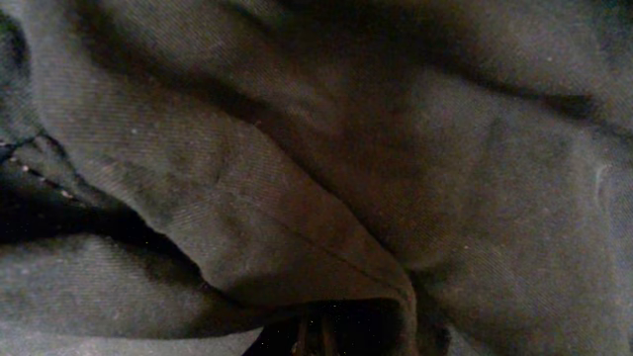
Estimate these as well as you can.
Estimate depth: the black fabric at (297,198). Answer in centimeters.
8.0

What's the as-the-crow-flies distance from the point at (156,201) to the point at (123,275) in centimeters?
2.1

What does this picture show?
It shows a close-up of dark, crumpled fabric with folds and seams.

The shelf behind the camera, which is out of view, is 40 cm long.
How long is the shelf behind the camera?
The shelf behind the camera is 40 cm long.

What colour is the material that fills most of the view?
Dark grey-brown, nearly black

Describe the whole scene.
Dark cloth fills nearly the whole view, bunched into soft folds with deep shadows between them. A line of pale stitching shows at the left edge, and a paler surface is visible at the bottom. The image is dim and somewhat blurry.

